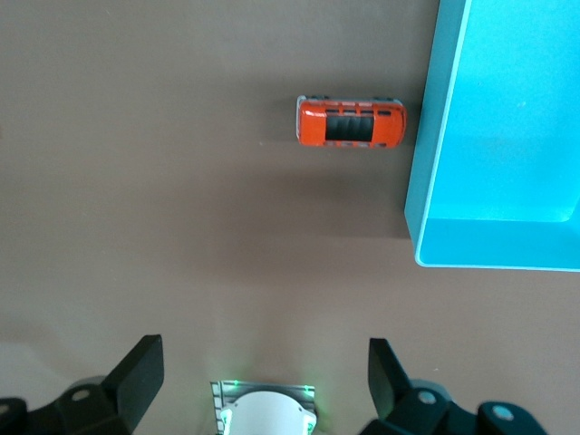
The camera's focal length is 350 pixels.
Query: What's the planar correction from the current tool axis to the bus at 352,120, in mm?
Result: 76 to the right, 138 up
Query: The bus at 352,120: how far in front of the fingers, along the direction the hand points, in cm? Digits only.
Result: 22.0
